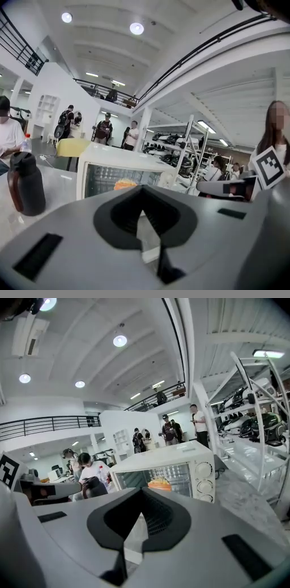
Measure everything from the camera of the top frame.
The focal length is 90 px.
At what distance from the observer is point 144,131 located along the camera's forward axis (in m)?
3.207

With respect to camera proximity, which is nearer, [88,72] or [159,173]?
[159,173]

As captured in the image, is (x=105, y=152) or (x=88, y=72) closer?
(x=105, y=152)

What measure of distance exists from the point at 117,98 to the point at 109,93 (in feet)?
2.014

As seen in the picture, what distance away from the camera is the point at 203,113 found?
247.1cm

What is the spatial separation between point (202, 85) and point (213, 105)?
4.219 feet

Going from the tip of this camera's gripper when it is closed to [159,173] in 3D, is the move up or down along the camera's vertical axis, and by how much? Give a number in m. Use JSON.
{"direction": "down", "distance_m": 0.088}

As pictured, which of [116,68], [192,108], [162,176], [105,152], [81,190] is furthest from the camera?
[116,68]

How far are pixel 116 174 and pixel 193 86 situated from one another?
81.36 inches

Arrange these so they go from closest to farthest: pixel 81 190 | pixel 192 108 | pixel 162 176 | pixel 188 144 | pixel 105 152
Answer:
pixel 81 190, pixel 105 152, pixel 162 176, pixel 188 144, pixel 192 108

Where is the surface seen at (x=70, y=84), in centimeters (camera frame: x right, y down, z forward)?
(-311.0, -258.3, 237.4)

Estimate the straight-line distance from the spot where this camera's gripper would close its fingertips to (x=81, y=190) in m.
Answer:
0.262

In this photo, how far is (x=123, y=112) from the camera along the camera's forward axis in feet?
17.008

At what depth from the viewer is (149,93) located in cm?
300.6

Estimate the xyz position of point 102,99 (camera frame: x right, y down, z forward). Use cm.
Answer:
(-260.5, -288.7, 456.4)

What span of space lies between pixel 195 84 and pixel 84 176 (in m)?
2.109

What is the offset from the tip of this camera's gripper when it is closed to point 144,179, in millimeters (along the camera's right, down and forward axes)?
(-7, 158, 389)

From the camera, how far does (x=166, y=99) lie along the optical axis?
229.9 centimetres

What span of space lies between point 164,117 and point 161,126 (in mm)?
2452

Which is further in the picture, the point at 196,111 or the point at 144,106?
the point at 144,106

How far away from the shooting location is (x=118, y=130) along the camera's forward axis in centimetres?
561.0

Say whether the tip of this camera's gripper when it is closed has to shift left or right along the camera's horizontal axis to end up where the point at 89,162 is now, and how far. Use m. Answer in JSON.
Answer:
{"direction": "left", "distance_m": 0.175}

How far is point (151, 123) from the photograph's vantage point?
5.449 m

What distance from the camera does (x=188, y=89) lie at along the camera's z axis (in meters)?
1.594

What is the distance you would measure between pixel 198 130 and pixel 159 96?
1.590 meters

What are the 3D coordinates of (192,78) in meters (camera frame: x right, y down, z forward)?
(0.910, -1.240, 1.241)

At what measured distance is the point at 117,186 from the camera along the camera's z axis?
0.347 metres
